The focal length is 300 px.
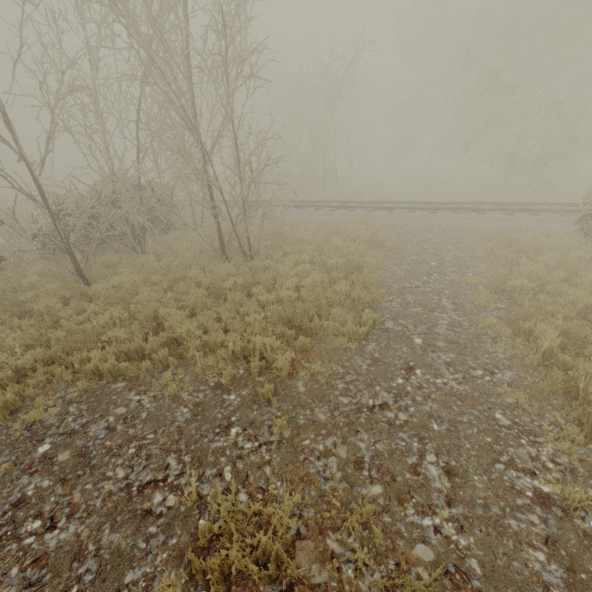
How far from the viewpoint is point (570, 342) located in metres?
5.97

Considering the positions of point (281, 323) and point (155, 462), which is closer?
point (155, 462)

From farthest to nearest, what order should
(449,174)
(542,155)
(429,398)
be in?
1. (449,174)
2. (542,155)
3. (429,398)

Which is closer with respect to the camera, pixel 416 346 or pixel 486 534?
pixel 486 534

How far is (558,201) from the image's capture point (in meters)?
16.2

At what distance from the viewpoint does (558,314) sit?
6.84 meters

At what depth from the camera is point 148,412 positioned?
17.0 feet

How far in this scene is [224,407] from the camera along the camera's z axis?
17.0 ft

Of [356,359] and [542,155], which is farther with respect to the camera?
[542,155]

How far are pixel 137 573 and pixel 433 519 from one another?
3346 millimetres

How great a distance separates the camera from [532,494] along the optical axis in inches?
143

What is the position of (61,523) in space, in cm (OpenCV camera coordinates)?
(-291, 282, 368)

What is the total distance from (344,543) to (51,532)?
3.52 meters

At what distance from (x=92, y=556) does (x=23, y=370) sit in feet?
15.7

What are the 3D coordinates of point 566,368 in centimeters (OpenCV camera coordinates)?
(501, 134, 548)

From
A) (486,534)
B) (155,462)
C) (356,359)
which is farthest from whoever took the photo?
(356,359)

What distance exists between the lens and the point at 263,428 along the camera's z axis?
4734 mm

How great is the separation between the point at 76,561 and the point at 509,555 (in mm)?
4715

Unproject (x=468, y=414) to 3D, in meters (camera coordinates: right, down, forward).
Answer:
(2.75, 1.90, 4.72)

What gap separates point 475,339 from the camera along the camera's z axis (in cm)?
647

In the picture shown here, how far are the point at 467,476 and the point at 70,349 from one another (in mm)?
7625
